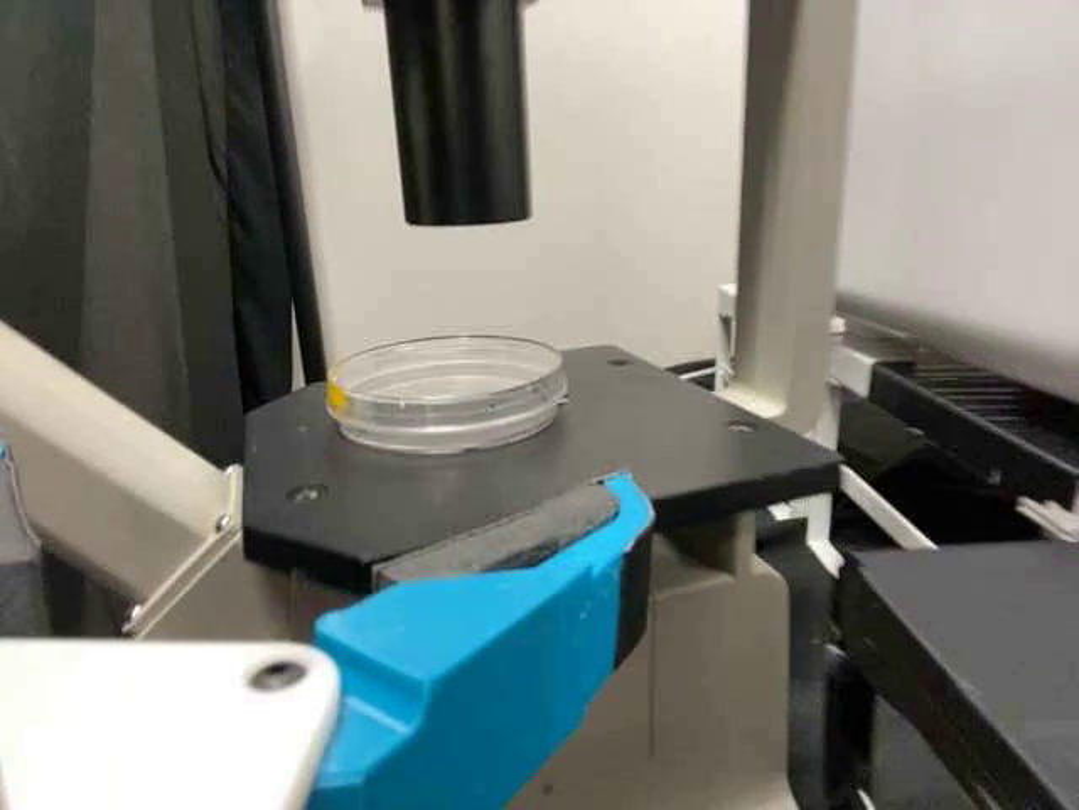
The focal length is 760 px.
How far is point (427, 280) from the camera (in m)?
0.908
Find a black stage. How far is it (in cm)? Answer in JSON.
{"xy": [675, 442], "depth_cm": 26.2}
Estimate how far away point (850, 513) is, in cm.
54.6
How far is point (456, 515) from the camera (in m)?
0.220
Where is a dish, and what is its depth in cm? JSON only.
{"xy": [445, 422], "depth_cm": 26.4}
